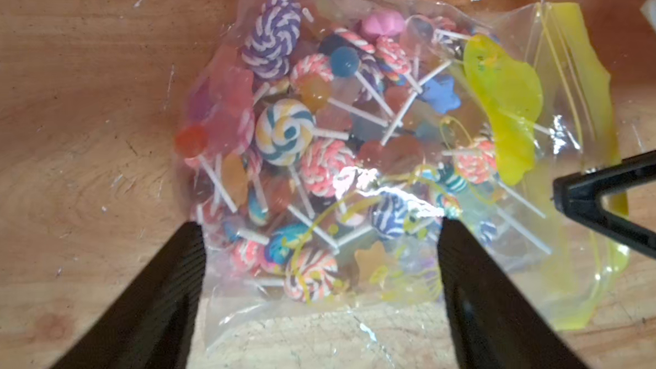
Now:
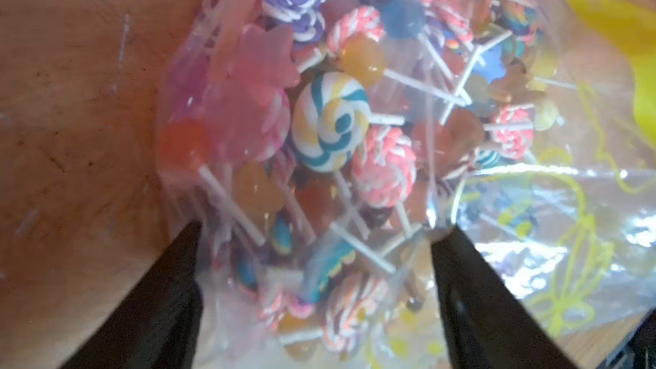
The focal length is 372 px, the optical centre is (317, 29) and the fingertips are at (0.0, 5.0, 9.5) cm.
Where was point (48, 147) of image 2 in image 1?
[129, 140]
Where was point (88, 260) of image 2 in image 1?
[147, 209]
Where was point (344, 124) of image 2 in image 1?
[290, 133]
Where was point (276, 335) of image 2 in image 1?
[251, 279]
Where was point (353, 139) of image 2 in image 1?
[298, 145]
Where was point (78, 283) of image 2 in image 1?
[142, 222]
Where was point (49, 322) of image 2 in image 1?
[126, 242]
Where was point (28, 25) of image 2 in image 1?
[122, 72]
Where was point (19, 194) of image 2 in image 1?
[114, 165]
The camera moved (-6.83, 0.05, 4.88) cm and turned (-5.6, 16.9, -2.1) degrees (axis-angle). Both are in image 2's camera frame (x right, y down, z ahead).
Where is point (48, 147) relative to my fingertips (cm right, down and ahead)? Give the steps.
Same point in image 1: (129, 140)
Lens distortion: small
Corrected for the turn = (129, 140) rotated by (5.6, -16.9, 2.1) degrees = (-35, 111)
Parallax in x = -35 - 48 = -83 px
Pixels from centre = -35 - 317 = -352 px
Depth = (focal length · move right - pixels from centre · move ahead) / parallax = (372 · (-6.83) - (-352) · 4.88) / (-83) = (-2540.76 - (-1717.76)) / (-83) = -823 / (-83) = 9.9 cm
Right of the camera = (x - centre x) · depth / focal length = (48 - 317) · 9.9 / 372 = -7.2 cm
Down from the camera = (y - centre y) · depth / focal length = (147 - 29) · 9.9 / 372 = 3.1 cm
From the fingertips = (right, down, depth) - fingertips = (-7.2, 3.1, 9.9) - (0.0, 5.0, 9.5) = (-7.2, -1.9, 0.4) cm
Is that point where the fingertips would close? no
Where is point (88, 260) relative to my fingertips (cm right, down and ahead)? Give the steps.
Same point in image 1: (147, 209)
Lens distortion: small
Corrected for the turn = (147, 209) rotated by (5.6, -16.9, 2.1) degrees = (-6, 188)
Parallax in x = -6 - 88 = -94 px
Pixels from centre = -6 - 317 = -323 px
Depth = (focal length · move right - pixels from centre · move ahead) / parallax = (372 · (-6.83) - (-323) · 4.88) / (-94) = (-2540.76 - (-1576.24)) / (-94) = -964.52 / (-94) = 10.3 cm
Right of the camera ≈ -6.4 cm
Down from the camera ≈ 6.1 cm
From the fingertips = (right, down, depth) - fingertips = (-6.4, 6.1, 10.3) - (0.0, 5.0, 9.5) = (-6.4, 1.1, 0.8) cm
Is that point where the fingertips would close? no
